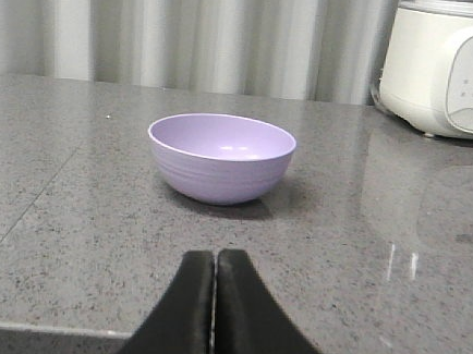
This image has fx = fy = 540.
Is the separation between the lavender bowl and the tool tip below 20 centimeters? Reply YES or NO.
NO
